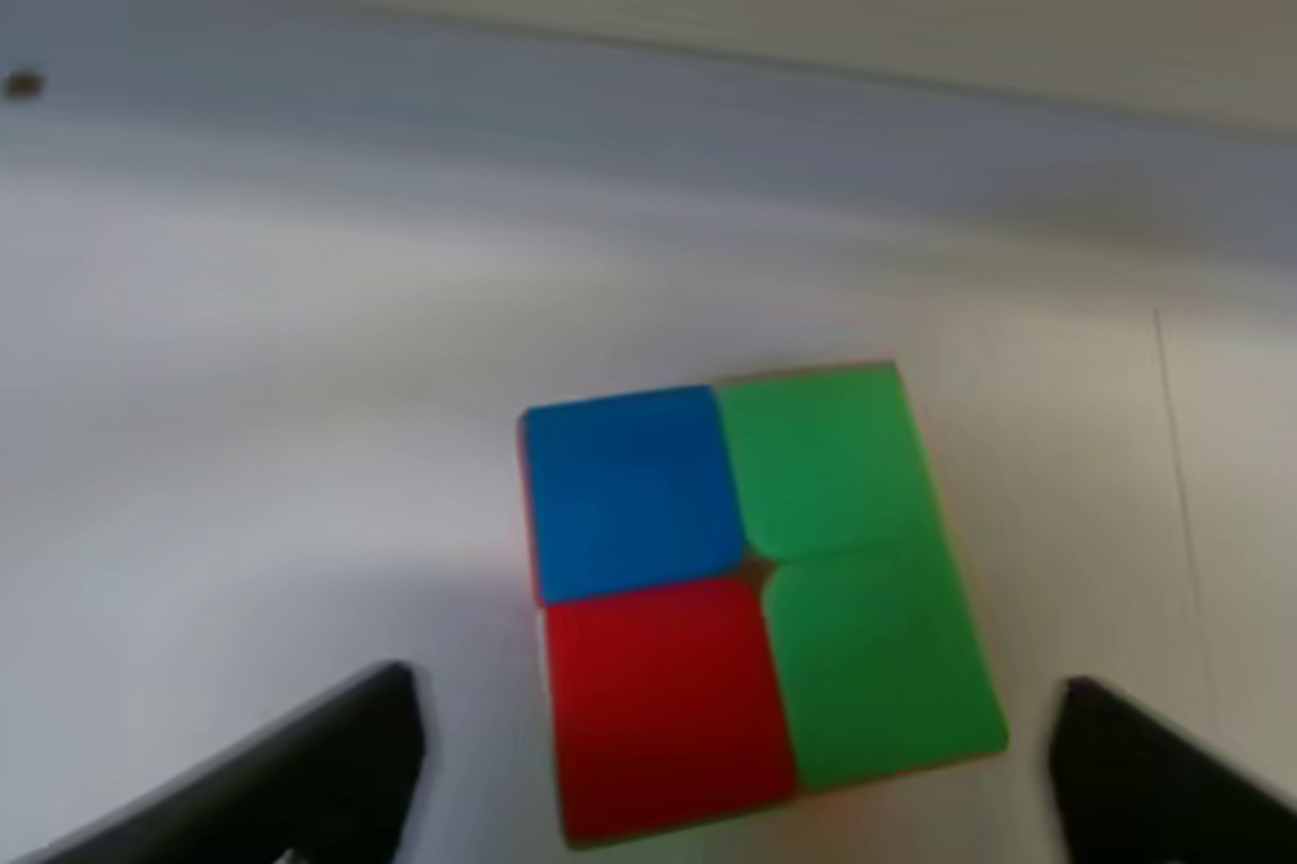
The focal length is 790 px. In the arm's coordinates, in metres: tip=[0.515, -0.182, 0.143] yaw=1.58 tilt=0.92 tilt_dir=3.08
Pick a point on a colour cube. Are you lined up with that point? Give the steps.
Colour cube: pixel (766, 653)
Where the gripper would land if it went straight down: (739, 682)
Offset right in the picture ≈ 0.002 m
Offset up in the picture ≈ 0.003 m
Picture right, in the arm's axes = (cos(yaw), sin(yaw)) = (cos(1.58), sin(1.58)) = (-0.009, 1.000)
Picture up, in the arm's axes = (-sin(yaw), cos(yaw)) = (-1.000, -0.009)
Move = offset right × picture right + offset up × picture up = 0.002 × (-0.009, 1.000) + 0.003 × (-1.000, -0.009) = (-0.003, 0.002) m
Target = tip + move = (0.515, -0.182) + (-0.003, 0.002) = (0.512, -0.180) m
Length of the move = √((-0.003)² + 0.002²) = 0.004 m
Lined up (within 0.02 m)? 0.004 < 0.02, so yes
